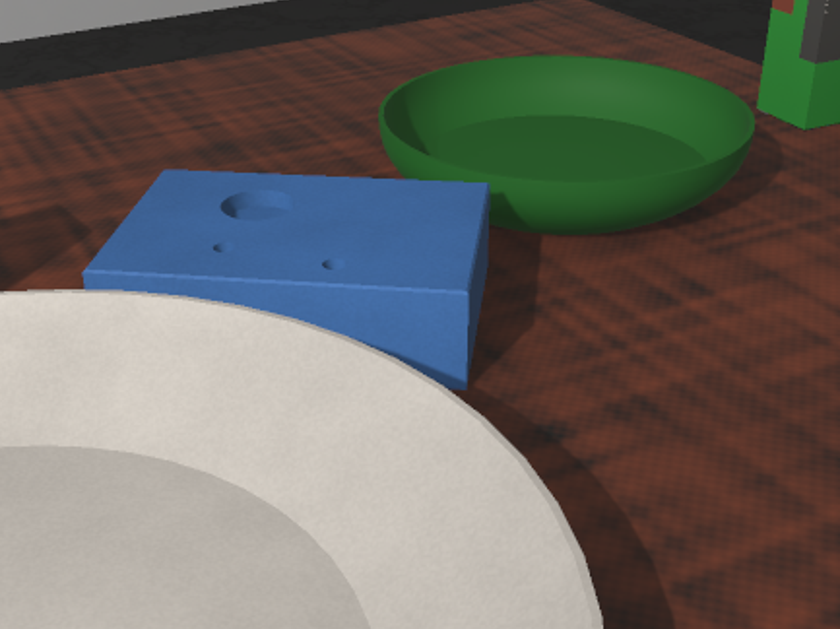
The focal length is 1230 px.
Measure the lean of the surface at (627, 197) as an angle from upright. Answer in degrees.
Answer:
11
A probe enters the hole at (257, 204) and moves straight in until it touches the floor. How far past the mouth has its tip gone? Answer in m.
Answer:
0.004
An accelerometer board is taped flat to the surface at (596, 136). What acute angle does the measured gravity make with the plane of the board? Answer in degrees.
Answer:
90
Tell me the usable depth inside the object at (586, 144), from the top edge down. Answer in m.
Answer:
0.014
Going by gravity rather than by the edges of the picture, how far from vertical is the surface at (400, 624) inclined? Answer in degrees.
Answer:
61
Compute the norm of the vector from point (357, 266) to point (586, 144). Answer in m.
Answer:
0.117
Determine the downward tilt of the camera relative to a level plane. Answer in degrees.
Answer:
29
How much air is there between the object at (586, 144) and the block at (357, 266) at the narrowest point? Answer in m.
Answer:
0.007
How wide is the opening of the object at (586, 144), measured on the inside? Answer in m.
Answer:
0.088
